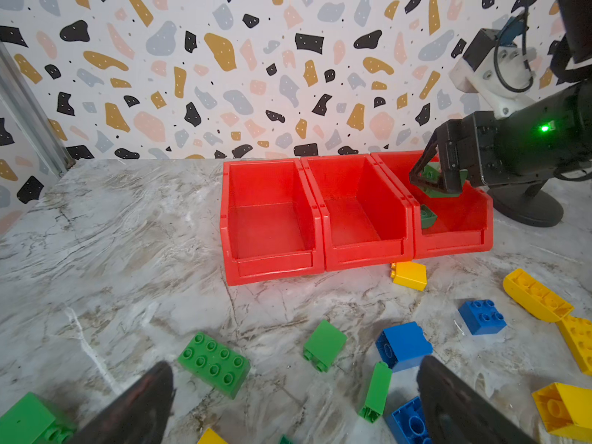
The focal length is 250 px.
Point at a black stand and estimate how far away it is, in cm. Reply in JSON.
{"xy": [522, 202], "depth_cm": 44.4}
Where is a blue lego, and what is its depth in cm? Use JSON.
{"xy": [403, 346], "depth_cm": 24.7}
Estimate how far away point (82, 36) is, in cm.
41.2
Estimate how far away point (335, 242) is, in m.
0.38
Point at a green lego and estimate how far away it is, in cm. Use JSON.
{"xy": [33, 423], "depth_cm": 19.6}
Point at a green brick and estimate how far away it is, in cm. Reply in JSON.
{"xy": [206, 358], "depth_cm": 24.6}
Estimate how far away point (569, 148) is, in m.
0.19
